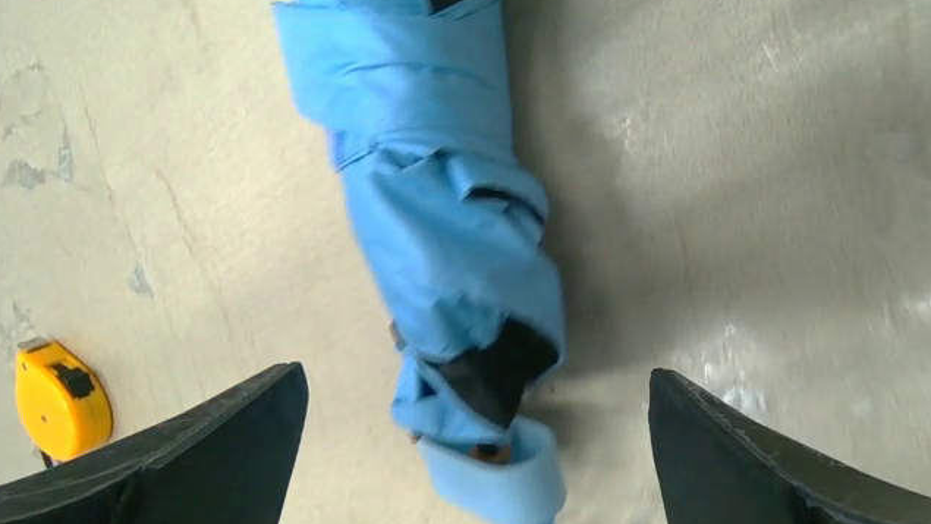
1. If I poke the small orange tape measure at 60,399 on its right side, will it slide toward the centre of the photo?
[a] yes [b] no
b
2. Seen from the camera, would moving leftward make the gripper's sideways miss of the small orange tape measure at 60,399 worse?
[a] yes [b] no
b
3. Would the umbrella at 442,213 need a longer hook than the small orange tape measure at 60,399 to pull it in to the camera?
[a] no [b] yes
a
